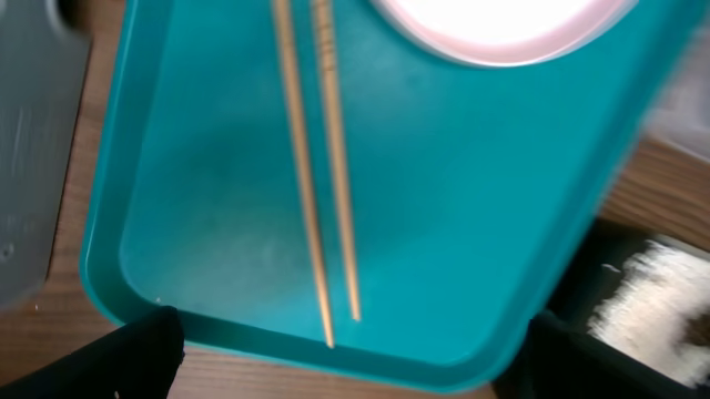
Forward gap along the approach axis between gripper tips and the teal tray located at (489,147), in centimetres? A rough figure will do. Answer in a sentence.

For the fingertips to be even with the teal tray located at (489,147), the arm must advance 16 cm.

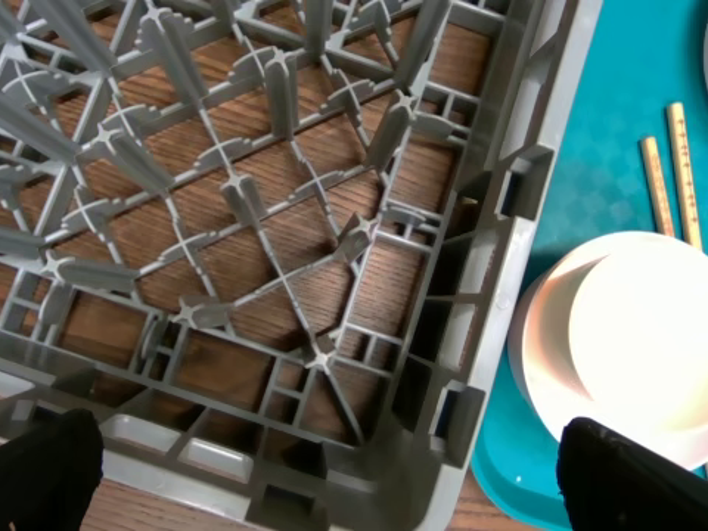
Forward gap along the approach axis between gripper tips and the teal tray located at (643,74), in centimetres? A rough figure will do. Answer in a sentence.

For the fingertips to be even with the teal tray located at (643,74), the arm must advance 24 cm.

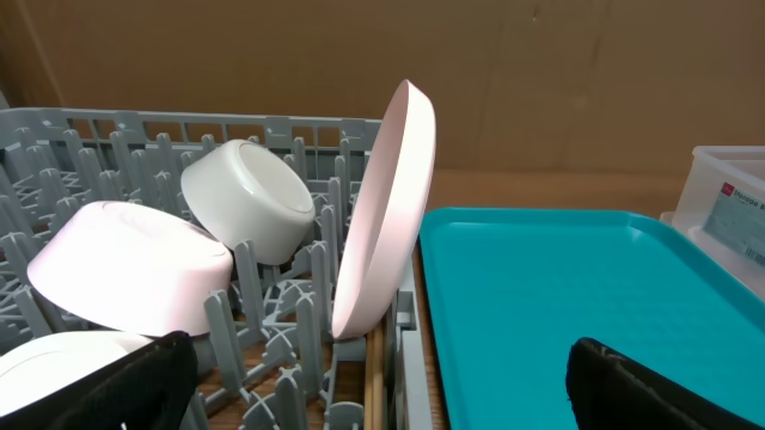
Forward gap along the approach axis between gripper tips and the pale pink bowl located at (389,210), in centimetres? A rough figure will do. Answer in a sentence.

For the fingertips to be even with the pale pink bowl located at (389,210), the arm must advance 11 cm.

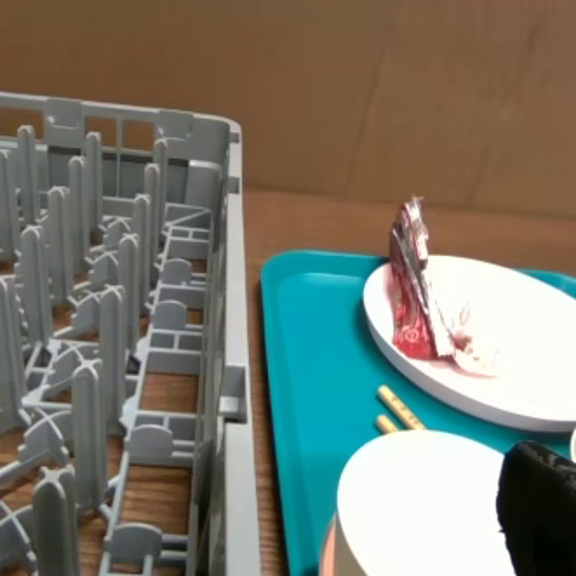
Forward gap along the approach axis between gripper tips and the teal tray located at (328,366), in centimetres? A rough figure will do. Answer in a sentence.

For the fingertips to be even with the teal tray located at (328,366), the arm must advance 23 cm.

